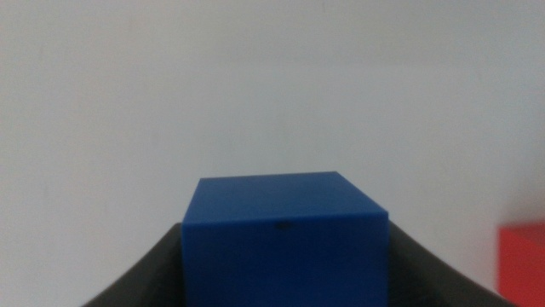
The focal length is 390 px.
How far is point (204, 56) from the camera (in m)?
0.231
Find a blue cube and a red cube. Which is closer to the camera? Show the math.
Blue cube: pixel (284, 233), depth ≈ 11.1 cm
Red cube: pixel (521, 281), depth ≈ 24.5 cm
Compare the depths: 11.1 < 24.5
Closer: blue cube
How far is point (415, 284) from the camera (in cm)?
8.5
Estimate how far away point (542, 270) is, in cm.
22.9
